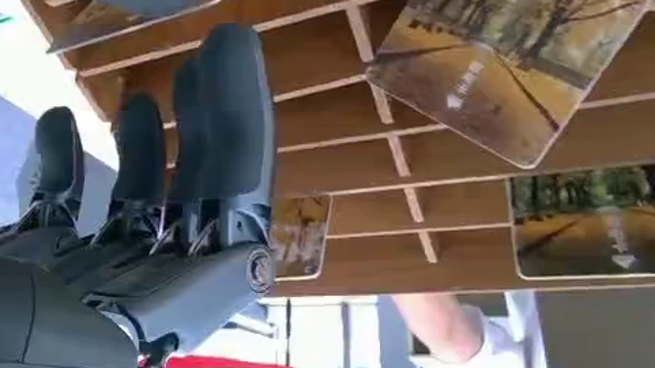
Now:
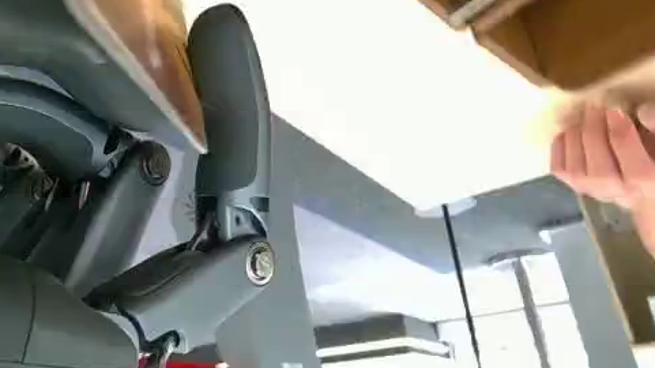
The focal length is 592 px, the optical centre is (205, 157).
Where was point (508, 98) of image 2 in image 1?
hidden
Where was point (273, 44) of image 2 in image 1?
[89, 108]
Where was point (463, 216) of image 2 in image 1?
hidden
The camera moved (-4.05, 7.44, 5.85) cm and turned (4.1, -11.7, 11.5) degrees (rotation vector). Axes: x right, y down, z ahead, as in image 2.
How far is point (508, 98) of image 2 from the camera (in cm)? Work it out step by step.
Same point in image 1: hidden, so can't triangulate
Estimated depth ≈ 43.5 cm
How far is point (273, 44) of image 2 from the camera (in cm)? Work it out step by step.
Same point in image 1: (89, 108)
Lens distortion: small
With the camera's turn undone = (89, 108) rotated by (-4.1, 11.7, -11.5) degrees = (208, 162)
Disparity in y = 162 - 44 = 118 px
Pixels from centre = 162 - 157 = 5 px
Depth = (focal length * move down - pixels from centre * move ahead) / disparity = (592 * 7.44 - 5 * 5.85) / 118 = (4404.48 - 29.25) / 118 = 4375.23 / 118 = 37.1 cm
